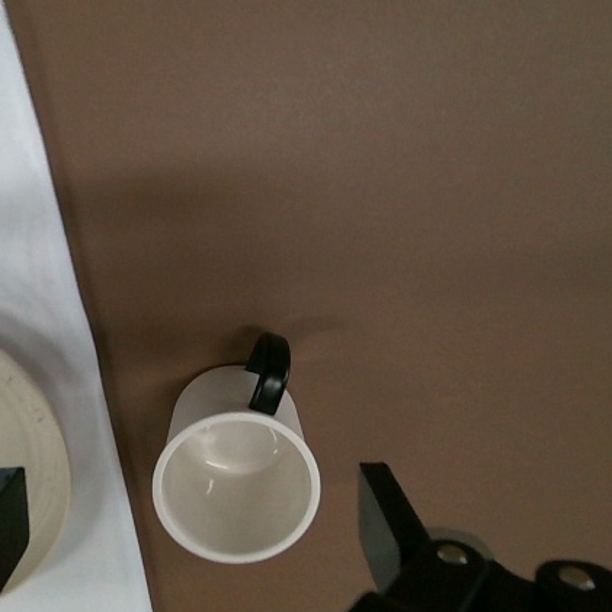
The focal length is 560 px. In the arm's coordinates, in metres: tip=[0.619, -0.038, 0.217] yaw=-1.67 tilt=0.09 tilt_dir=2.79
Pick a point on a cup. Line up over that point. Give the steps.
Cup: pixel (234, 478)
Going straight down, the gripper lands at: (217, 293)
Offset right in the picture ~ 0.009 m
Offset up in the picture ~ -0.135 m
Picture right, in the arm's axes = (cos(yaw), sin(yaw)) = (cos(-1.67), sin(-1.67)) = (-0.099, -0.995)
Picture up, in the arm's axes = (-sin(yaw), cos(yaw)) = (0.995, -0.099)
Move = offset right * picture right + offset up * picture up = 0.009 * (-0.099, -0.995) + (-0.135) * (0.995, -0.099) = (-0.135, 0.004) m
New position = tip + move = (0.619, -0.038) + (-0.135, 0.004) = (0.484, -0.034) m
Distance to move = sqrt((-0.135)**2 + 0.004**2) = 0.135 m
Lined up before the move (within 0.02 m)? 0.135 >= 0.02, so no
